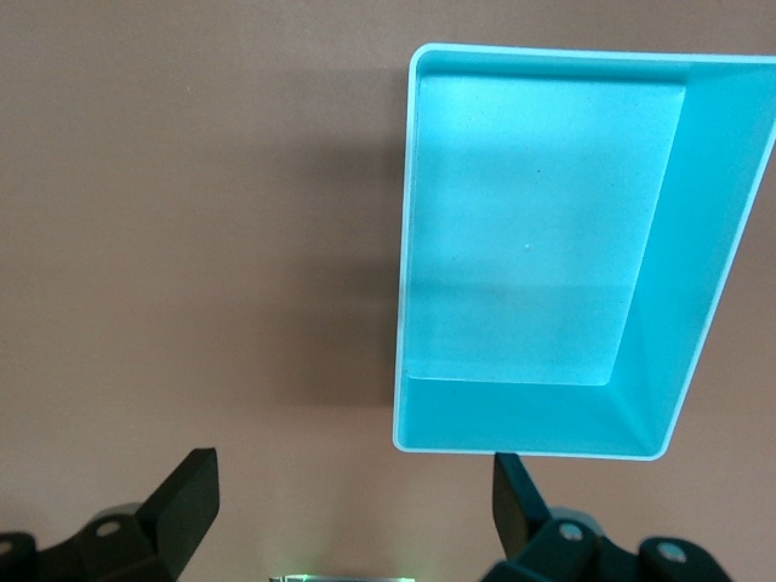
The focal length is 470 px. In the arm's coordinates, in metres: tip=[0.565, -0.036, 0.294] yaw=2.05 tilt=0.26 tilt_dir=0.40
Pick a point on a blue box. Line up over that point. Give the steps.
Blue box: at (580, 182)
Going straight down, the gripper lands at: (382, 240)
Error right in the image: about 0.176 m
Error up in the image: about 0.053 m
Image right, in the arm's axes = (cos(yaw), sin(yaw)) = (cos(2.05), sin(2.05)) = (-0.461, 0.887)
Image up, in the arm's axes = (-sin(yaw), cos(yaw)) = (-0.887, -0.461)
Move = error right * image right + error up * image up = 0.176 * (-0.461, 0.887) + 0.053 * (-0.887, -0.461) = (-0.128, 0.132) m
Target = tip + move = (0.565, -0.036) + (-0.128, 0.132) = (0.437, 0.096) m
Distance to move = sqrt((-0.128)^2 + 0.132^2) = 0.184 m
Lined up to begin with (within 0.02 m)? 0.184 >= 0.02, so no
